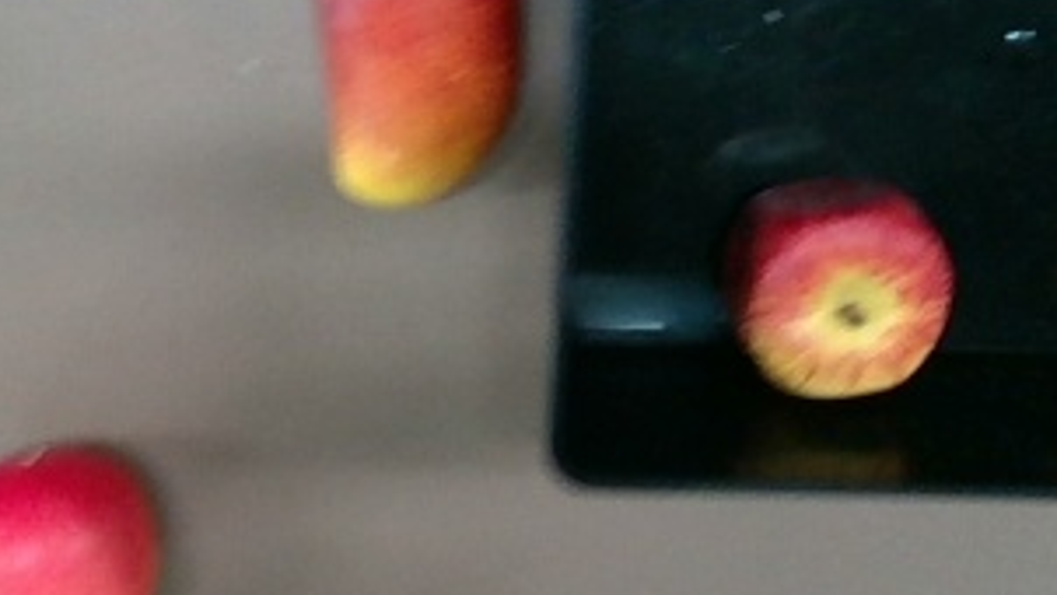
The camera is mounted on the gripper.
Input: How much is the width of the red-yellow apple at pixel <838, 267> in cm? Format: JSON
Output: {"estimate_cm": 6.6}
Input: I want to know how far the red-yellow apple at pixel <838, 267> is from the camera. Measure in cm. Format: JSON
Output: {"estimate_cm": 41.2}
